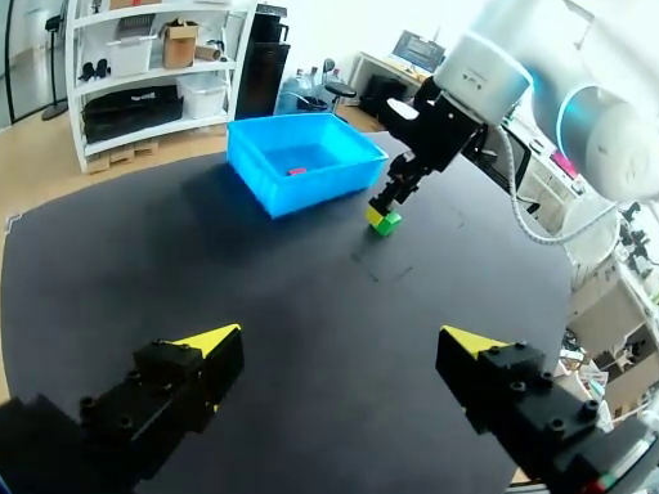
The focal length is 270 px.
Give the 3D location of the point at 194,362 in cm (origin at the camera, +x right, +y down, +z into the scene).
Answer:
(-4.1, 3.6, 7.1)

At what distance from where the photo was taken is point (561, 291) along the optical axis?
479 mm

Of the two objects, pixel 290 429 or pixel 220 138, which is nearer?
pixel 290 429

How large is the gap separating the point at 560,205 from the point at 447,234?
278.0 cm

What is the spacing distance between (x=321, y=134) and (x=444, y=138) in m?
0.312

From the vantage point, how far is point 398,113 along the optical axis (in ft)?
0.942

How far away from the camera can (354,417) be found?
22.7 cm

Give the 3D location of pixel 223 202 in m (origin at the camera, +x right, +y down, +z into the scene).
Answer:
(-0.151, -0.061, 0.361)

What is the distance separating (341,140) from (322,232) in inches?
8.77

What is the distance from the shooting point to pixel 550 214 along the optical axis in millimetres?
2195

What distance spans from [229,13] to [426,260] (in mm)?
2131

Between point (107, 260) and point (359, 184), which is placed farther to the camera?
point (359, 184)

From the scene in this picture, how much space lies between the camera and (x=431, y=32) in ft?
8.194

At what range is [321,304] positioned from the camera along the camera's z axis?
0.994ft

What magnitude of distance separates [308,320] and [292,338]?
2.8cm

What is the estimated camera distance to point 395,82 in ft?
8.539

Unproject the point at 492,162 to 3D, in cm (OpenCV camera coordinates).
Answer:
(118.0, -59.9, 164.0)

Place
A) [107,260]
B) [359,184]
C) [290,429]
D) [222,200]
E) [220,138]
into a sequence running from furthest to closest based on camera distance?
[220,138] → [359,184] → [222,200] → [107,260] → [290,429]

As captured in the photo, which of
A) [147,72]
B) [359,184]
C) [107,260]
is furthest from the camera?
[147,72]

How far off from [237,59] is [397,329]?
70.99 inches

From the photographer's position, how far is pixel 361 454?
0.201 meters

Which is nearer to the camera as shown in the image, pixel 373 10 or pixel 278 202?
pixel 278 202

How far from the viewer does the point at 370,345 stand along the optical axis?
28.5 centimetres
